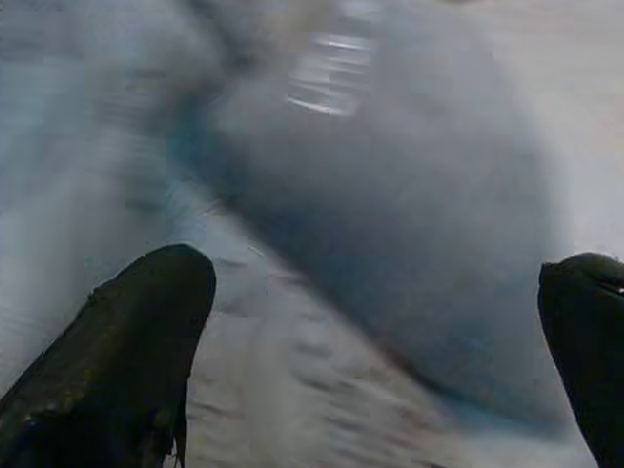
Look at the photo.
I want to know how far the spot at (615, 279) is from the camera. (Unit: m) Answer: ~0.08 meters
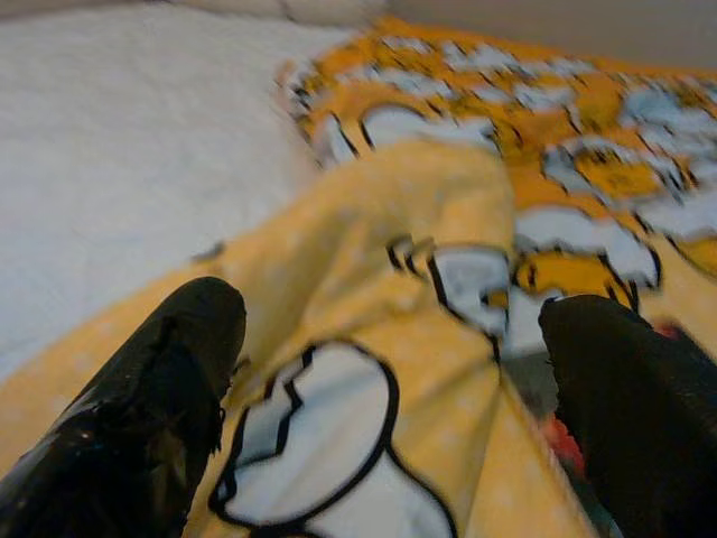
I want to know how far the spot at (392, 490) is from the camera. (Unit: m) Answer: ~0.18 meters
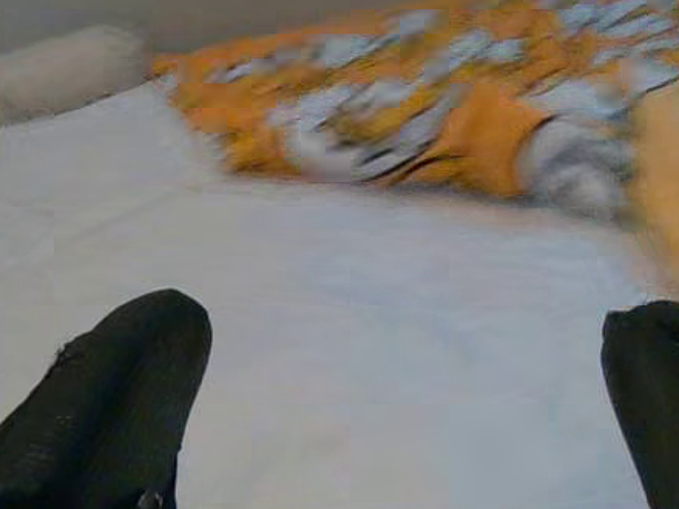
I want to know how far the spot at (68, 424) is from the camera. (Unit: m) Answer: ~0.06 meters
